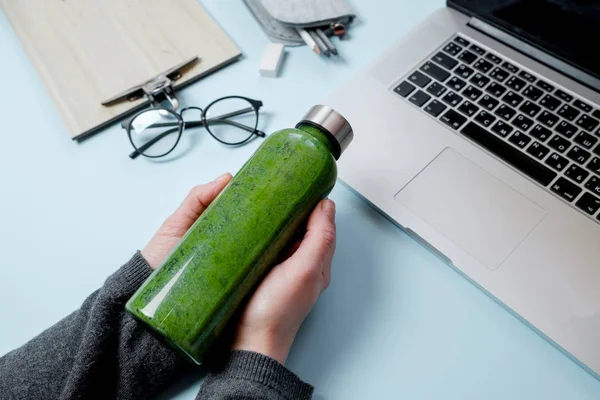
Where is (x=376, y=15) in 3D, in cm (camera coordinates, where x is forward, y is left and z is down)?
(72, -12, -28)

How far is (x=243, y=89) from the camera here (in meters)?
0.67

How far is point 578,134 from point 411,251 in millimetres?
233

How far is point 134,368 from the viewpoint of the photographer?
1.47 feet

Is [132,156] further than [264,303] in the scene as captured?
Yes

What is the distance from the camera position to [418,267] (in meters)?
0.51

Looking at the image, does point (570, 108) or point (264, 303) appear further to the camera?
point (570, 108)

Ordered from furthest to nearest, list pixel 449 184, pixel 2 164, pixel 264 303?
pixel 2 164, pixel 449 184, pixel 264 303

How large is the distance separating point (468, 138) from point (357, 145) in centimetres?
13

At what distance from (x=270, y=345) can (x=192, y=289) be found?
0.31 ft

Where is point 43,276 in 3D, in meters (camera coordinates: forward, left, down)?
(0.54, 0.29, 0.09)

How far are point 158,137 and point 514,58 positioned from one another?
470mm

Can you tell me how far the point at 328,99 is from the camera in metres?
0.60

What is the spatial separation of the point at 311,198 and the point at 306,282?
77 millimetres

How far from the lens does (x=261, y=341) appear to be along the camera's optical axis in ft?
1.40

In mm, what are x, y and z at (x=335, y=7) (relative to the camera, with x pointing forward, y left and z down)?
(689, -51, -278)

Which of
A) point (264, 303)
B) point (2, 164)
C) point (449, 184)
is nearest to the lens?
point (264, 303)

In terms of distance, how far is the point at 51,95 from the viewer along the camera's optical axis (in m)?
0.65

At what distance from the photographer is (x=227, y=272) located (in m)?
0.39

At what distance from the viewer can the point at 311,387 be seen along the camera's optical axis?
1.41ft

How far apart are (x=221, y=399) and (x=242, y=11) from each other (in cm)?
58

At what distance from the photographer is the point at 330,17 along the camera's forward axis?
68 centimetres

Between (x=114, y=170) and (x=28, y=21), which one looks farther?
(x=28, y=21)
